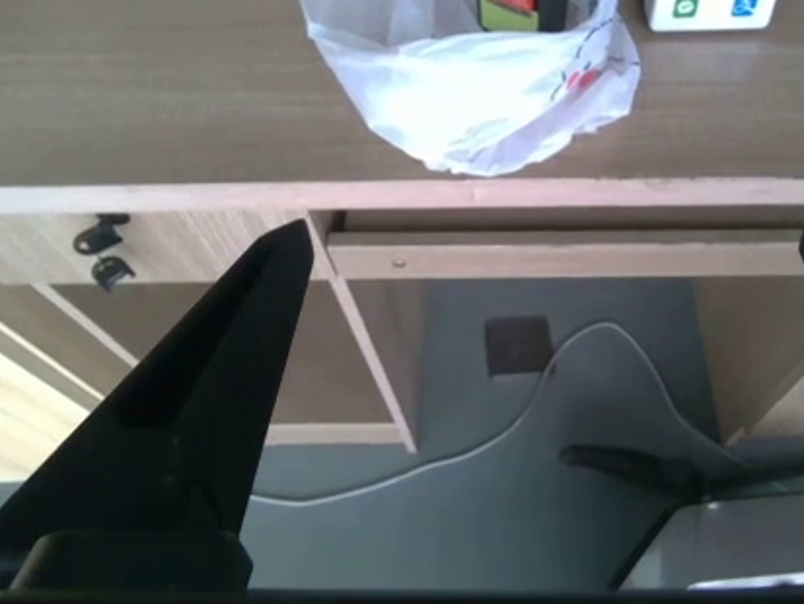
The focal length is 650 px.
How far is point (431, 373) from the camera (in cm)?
108.4
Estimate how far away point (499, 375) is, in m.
1.08
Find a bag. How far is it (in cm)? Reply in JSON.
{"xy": [454, 78], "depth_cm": 36.1}
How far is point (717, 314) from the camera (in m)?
1.01
